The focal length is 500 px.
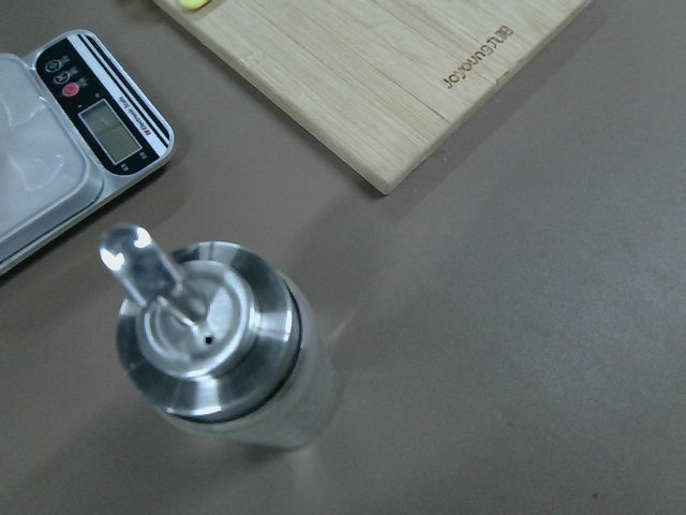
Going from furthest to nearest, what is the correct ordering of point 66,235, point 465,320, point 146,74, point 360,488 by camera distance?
point 146,74 > point 66,235 > point 465,320 > point 360,488

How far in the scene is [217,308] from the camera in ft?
0.44

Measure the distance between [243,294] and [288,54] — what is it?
27.8cm

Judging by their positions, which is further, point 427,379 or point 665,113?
point 665,113

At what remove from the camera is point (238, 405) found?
13.6 cm

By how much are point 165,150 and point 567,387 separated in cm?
29.4

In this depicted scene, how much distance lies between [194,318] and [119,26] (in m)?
0.37

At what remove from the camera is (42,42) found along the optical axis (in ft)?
1.33

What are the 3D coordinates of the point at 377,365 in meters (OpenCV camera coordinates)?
(0.020, 0.066, 0.298)

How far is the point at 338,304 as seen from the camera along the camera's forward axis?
31.2 cm

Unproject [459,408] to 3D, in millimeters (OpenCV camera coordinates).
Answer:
(66, 88, 287)

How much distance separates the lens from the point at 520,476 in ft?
0.89

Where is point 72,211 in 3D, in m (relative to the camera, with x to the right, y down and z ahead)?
(-0.174, -0.028, 0.316)

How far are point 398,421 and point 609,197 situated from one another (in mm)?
201

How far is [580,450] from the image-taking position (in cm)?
27.6

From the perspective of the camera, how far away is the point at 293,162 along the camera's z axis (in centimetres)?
35.0

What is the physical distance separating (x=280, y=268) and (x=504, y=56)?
218 millimetres

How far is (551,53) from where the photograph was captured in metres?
0.37

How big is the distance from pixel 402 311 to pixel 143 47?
295mm

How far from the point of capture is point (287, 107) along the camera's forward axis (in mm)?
354

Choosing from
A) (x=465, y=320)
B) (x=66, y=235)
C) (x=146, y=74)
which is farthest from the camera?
(x=146, y=74)

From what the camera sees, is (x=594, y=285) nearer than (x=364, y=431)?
No
